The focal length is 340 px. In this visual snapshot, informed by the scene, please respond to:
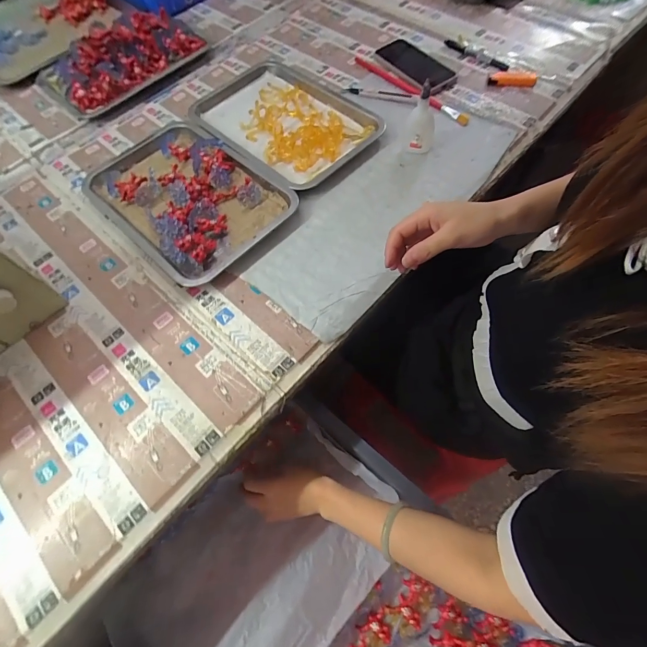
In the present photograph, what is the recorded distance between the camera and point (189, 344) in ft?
1.38

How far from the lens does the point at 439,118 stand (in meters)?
0.58

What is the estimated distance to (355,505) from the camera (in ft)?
1.38

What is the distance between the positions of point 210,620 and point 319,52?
100.7 cm

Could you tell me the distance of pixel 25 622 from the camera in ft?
0.99

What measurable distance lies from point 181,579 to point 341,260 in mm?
515

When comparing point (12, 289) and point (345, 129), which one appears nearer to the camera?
point (12, 289)

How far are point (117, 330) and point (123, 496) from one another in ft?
0.66

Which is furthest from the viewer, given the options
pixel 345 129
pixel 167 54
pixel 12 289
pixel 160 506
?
pixel 167 54

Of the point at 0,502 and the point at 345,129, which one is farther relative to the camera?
the point at 345,129

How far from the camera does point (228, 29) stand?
0.77m

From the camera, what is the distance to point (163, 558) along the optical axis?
0.51m

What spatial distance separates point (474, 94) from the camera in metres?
0.62

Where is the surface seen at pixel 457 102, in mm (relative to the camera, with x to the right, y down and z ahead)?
(239, -396, 609)

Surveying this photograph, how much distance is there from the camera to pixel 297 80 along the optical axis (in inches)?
25.30

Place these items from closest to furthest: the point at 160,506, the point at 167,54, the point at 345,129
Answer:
the point at 160,506 → the point at 345,129 → the point at 167,54

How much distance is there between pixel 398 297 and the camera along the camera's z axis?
52.2 cm

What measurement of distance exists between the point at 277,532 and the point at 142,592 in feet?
0.69

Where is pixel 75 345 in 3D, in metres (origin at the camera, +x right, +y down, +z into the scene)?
(-0.314, 0.027, 0.432)

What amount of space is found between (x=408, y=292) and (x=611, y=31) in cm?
78.6

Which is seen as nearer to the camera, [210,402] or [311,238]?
[210,402]

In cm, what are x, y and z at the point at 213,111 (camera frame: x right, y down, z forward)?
(-20.1, -38.8, 62.2)

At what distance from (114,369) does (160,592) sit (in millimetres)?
338
